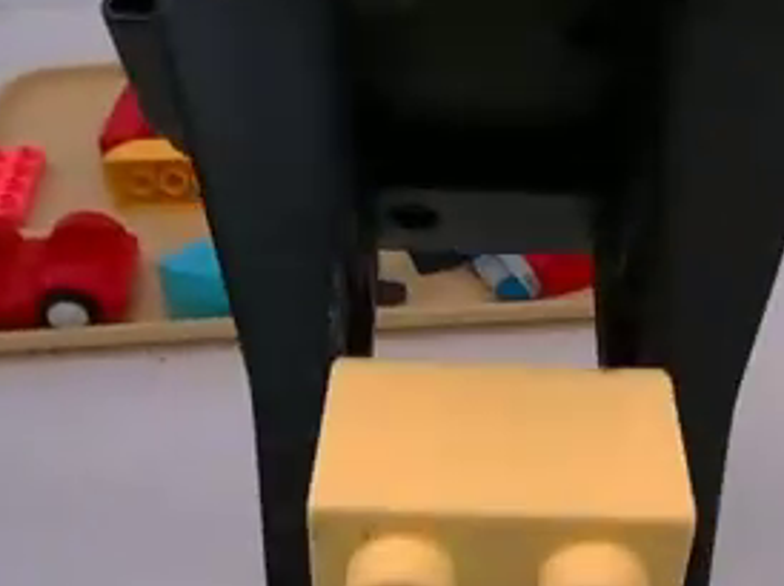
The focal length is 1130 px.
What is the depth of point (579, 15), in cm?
13.1
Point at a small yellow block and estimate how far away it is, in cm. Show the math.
Pixel: (502, 458)
Opposite edges: (309, 555), (684, 562)
Size in pixels = √((684 − 309)² + (562 − 555)²) = 375 px
True size ≈ 3.1 cm
Distance from the camera = focal length × true size / size in pixels = 1130 × 3.1 / 375 = 9.3 cm
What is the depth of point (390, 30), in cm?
13.3
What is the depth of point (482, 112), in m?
0.149
